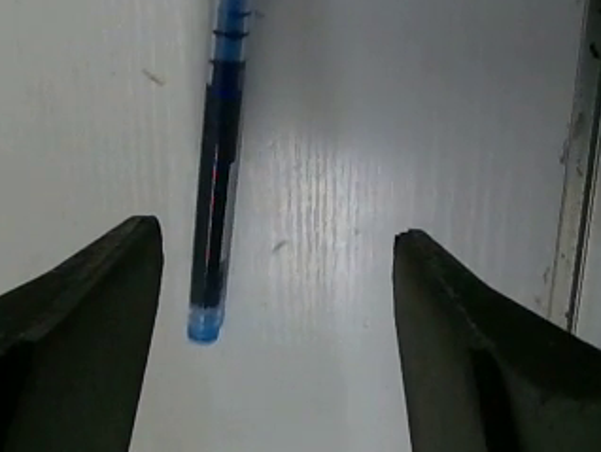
**At what distance from the camera does pixel (513, 314) appear?**
Looks like 9.8 cm.

**Could you check which is nearer to the camera, pixel (97, 375) or pixel (155, 99)?**
Pixel (97, 375) is the nearer one.

**Pixel (435, 10) or pixel (244, 263): which one is farther away from the camera?**
Pixel (244, 263) is further.

**how far away is pixel (429, 224) from the camera in this shot**
Pixel (429, 224) sits about 20.2 cm away.

**Please report the distance between the lens and pixel (583, 180).**
Roughly 19.2 cm.

**Pixel (97, 375) and pixel (155, 99): distance?**
My estimate is 10.3 cm.

